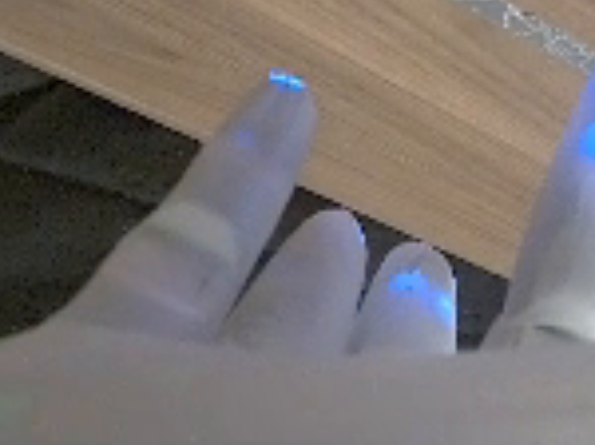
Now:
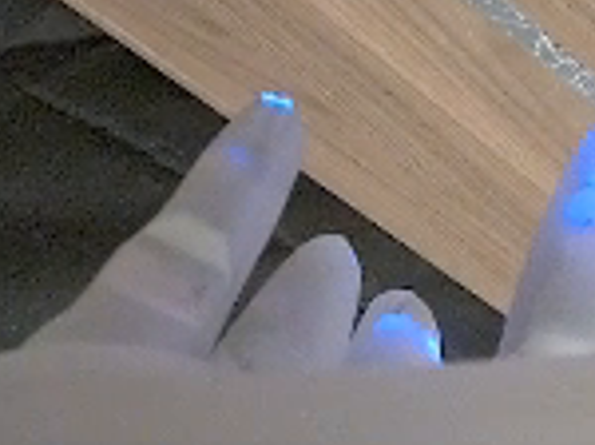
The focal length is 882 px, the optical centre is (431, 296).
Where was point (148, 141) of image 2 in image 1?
[117, 178]
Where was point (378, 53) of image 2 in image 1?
[341, 51]
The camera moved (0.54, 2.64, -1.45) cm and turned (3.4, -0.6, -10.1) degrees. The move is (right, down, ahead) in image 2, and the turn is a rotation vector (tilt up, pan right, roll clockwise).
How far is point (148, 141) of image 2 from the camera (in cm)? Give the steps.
Same point in image 1: (117, 178)
Lens distortion: small, but non-square pixels can throw off triangulation
Depth by eye ≈ 60.1 cm
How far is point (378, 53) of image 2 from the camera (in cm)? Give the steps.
Same point in image 1: (341, 51)
Lens distortion: small, but non-square pixels can throw off triangulation
Depth by eye ≈ 50.1 cm
